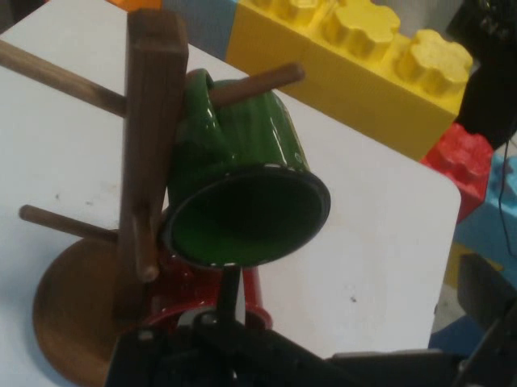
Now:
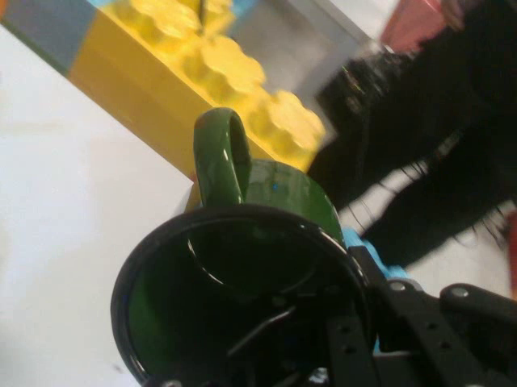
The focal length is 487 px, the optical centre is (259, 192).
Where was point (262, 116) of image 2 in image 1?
[407, 60]
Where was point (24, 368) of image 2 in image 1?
[281, 304]
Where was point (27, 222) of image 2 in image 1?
hidden
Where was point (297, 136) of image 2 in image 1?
[447, 72]
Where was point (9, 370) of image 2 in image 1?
[270, 306]
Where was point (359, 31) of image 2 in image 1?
out of view
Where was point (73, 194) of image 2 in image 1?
hidden
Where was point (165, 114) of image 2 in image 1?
[311, 82]
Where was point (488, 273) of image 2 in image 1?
out of view
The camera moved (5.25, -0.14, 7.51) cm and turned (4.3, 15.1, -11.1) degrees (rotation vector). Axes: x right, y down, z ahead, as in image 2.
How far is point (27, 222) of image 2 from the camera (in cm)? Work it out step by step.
Same point in image 1: hidden, so can't triangulate
Estimated depth ≈ 43.3 cm
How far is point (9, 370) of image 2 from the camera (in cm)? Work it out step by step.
Same point in image 1: (270, 306)
Lens distortion: small
Without the rotation = (270, 306) rotated by (-4.3, -15.1, 11.1) degrees = (111, 337)
Parallax in x = 111 - 9 = 102 px
Pixels from centre = 111 - 259 = -148 px
Depth = (focal length × move right - pixels from centre × move ahead) / parallax = (487 × 5.25 - (-148) × 7.51) / 102 = (2556.75 - (-1111.48)) / 102 = 3668.23 / 102 = 36.0 cm
